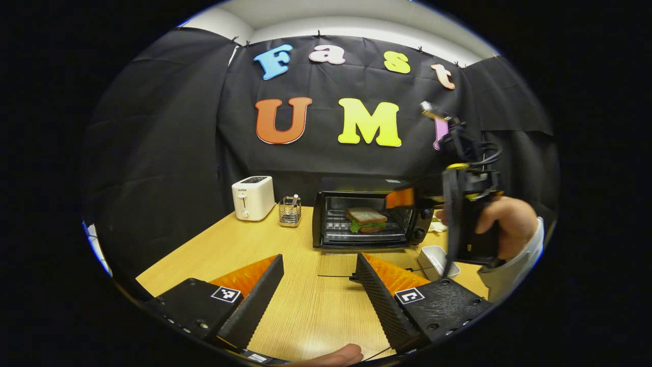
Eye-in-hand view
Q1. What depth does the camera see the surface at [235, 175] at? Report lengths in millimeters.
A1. About 815 mm.

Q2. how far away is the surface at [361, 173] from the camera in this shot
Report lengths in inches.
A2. About 30.5 in.

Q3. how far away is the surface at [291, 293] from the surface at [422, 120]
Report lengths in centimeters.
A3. About 101.8 cm.

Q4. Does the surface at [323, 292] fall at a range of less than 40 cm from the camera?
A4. Yes.

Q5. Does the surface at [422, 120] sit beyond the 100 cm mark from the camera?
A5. No.

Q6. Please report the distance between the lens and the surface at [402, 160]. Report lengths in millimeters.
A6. About 762 mm.

